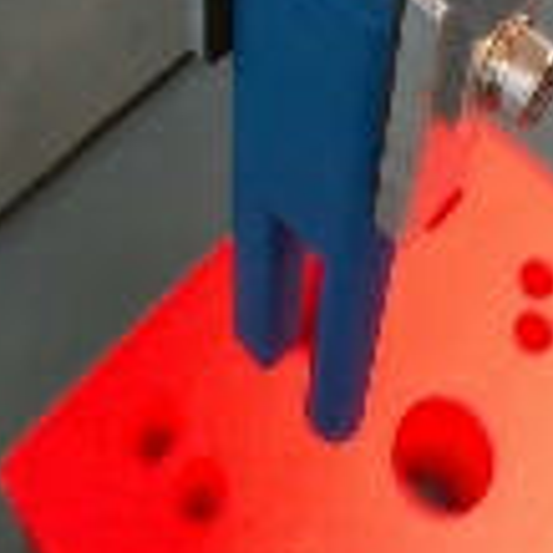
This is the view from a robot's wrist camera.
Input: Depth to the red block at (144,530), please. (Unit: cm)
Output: The camera is 27.1 cm from the red block at (144,530).
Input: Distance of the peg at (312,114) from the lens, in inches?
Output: It's roughly 5.6 in from the lens.
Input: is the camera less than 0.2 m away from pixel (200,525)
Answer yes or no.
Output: no
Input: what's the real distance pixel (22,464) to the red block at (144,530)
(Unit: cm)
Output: Around 4.9 cm.
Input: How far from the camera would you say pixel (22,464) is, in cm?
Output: 28.1 cm.
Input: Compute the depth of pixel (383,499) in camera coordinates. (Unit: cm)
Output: It's 27.7 cm away.
